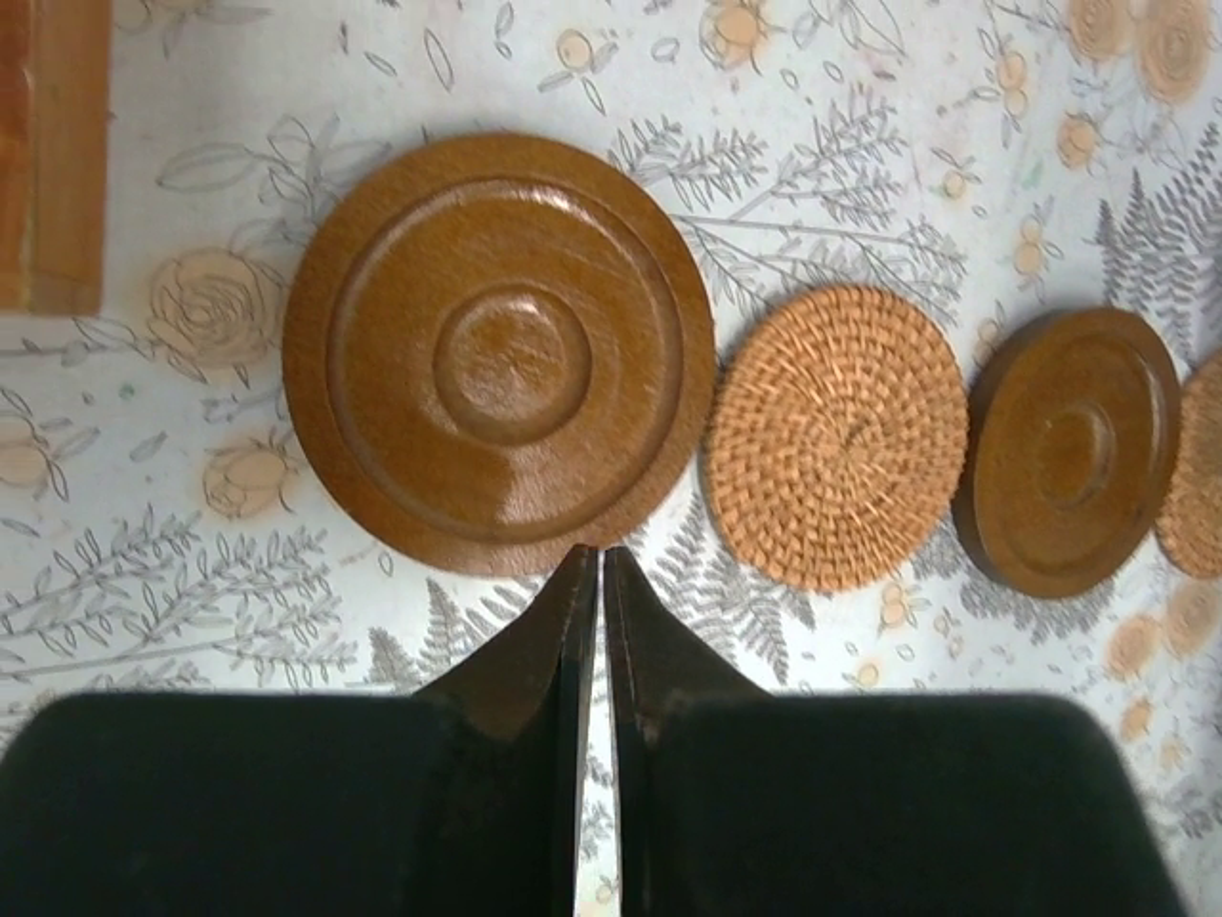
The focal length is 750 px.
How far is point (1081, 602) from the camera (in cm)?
30.2
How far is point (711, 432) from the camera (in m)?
0.22
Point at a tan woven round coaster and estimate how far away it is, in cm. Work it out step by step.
Pixel: (837, 438)
Opposite edges: (786, 581), (891, 294)
Size in the image = √((891 - 786)² + (581 - 294)²) = 306 px
Real size ≈ 9.5 cm
Depth = focal length × real size / size in the image = 750 × 9.5 / 306 = 23.3 cm
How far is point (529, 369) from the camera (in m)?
0.19
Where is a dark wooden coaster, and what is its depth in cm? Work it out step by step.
Pixel: (1075, 402)
Opposite edges: (1047, 596), (1090, 311)
Size in the image = √((1090 - 1047)² + (596 - 311)²) = 288 px
Real size ≈ 10.4 cm
Depth = focal length × real size / size in the image = 750 × 10.4 / 288 = 27.1 cm
